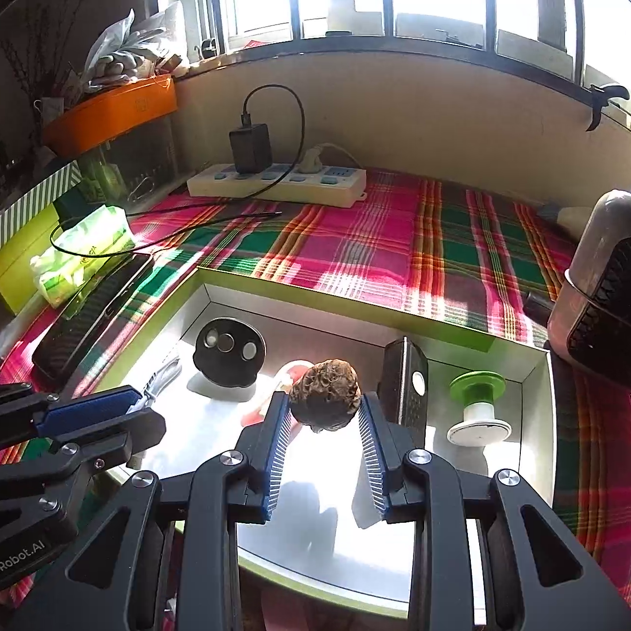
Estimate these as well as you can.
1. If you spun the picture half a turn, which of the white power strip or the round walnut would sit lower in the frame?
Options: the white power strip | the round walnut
the white power strip
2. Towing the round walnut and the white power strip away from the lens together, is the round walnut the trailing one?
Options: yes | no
yes
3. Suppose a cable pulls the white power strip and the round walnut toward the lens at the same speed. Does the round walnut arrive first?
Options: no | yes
yes
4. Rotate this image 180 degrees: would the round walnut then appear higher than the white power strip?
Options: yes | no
yes
